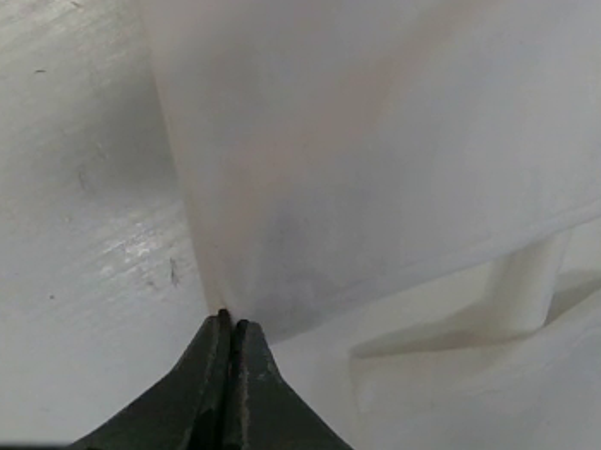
Is the camera more than 30 centimetres away from the surface at (280,124)? Return a boolean.
false
Is the camera more than 9 centimetres away from the surface at (45,413)? Return a boolean.
true
Is the camera more than 30 centimetres away from the surface at (576,277)? Return a boolean.
false
Is the camera more than 30 centimetres away from the surface at (514,85)? Return a boolean.
false
Is the camera more than 10 centimetres away from the surface at (346,311)? Return a boolean.
true
